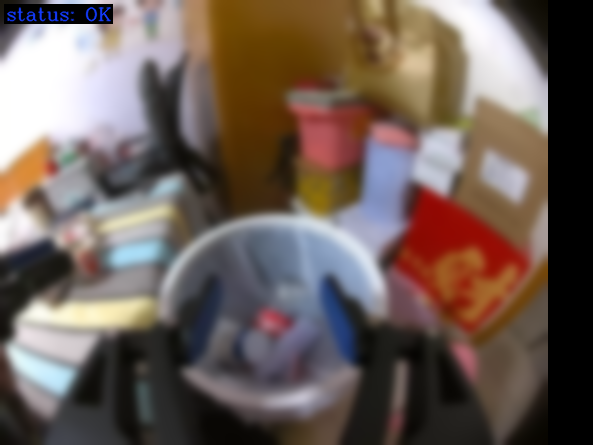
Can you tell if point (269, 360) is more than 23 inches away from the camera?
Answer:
No.
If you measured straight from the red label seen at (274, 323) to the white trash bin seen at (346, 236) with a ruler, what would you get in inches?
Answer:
6.1 inches.
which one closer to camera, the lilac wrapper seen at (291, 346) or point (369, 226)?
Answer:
The lilac wrapper seen at (291, 346).
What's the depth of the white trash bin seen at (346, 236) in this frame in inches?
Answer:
9.8 inches.
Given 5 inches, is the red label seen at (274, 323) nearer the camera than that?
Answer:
No.
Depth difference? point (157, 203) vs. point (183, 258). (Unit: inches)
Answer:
5.1 inches.
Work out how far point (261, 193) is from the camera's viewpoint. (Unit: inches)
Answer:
31.7 inches.
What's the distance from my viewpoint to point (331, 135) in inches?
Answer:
22.1 inches.
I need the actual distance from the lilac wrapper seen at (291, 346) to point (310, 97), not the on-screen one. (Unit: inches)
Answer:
23.4 inches.
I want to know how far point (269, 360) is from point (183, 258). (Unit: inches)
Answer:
6.8 inches.
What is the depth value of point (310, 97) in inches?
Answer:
20.1 inches.
